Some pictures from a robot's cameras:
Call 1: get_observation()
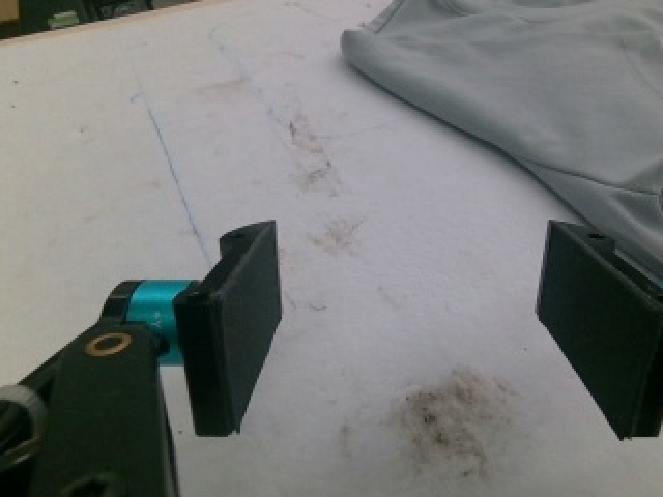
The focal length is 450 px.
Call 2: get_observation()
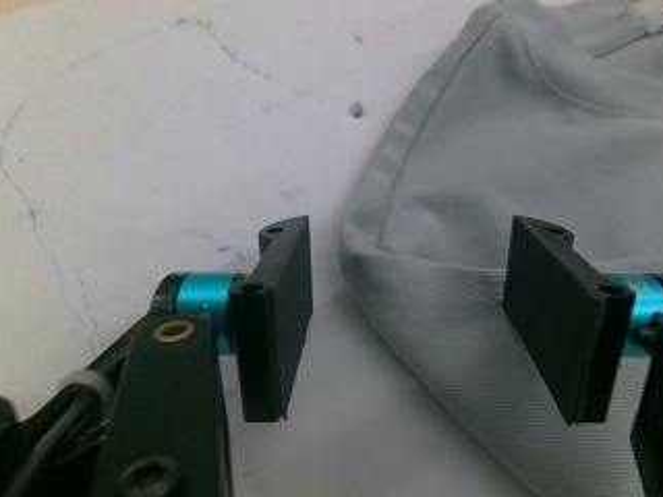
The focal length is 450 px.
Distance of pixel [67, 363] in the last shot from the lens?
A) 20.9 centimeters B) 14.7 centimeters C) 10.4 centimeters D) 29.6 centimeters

C

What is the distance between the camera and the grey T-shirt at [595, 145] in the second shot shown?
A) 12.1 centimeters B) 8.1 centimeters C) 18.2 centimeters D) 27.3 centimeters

A

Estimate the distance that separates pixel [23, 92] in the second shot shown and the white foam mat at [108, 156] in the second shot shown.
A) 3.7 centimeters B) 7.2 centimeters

A

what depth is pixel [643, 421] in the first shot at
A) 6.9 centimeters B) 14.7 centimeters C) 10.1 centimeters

A

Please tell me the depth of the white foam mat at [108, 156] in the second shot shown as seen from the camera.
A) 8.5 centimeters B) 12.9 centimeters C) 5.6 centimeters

B

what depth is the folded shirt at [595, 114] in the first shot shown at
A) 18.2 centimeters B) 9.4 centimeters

A

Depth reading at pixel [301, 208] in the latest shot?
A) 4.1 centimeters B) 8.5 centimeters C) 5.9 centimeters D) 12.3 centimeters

D

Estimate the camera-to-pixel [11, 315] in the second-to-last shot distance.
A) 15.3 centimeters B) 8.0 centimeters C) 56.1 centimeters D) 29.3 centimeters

A

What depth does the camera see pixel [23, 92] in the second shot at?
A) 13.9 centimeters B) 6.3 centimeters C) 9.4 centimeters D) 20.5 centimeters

A

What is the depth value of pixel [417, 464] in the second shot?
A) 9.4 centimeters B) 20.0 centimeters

A

